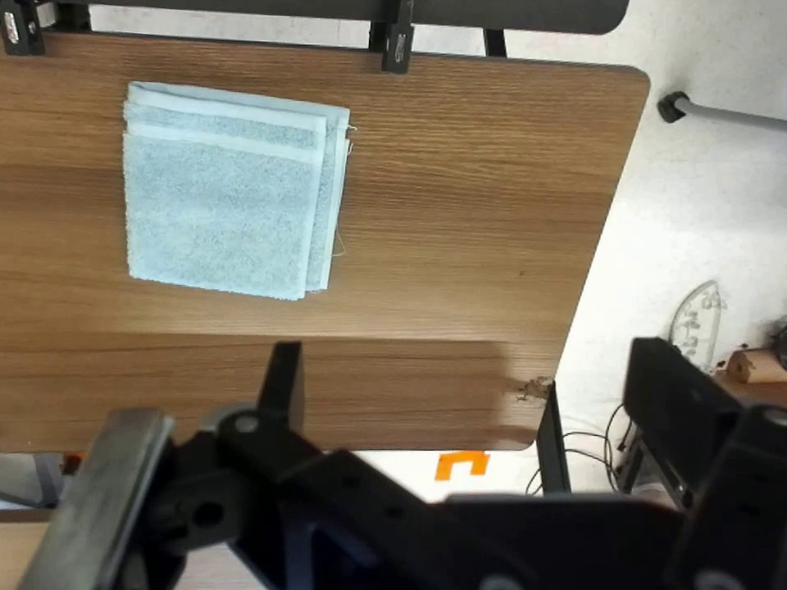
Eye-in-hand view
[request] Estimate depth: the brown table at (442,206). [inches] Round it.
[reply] 21 in
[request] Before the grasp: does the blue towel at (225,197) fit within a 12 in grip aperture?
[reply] Yes
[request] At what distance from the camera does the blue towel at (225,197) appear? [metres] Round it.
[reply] 0.49 m
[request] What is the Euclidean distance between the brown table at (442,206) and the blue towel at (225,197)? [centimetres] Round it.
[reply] 19 cm
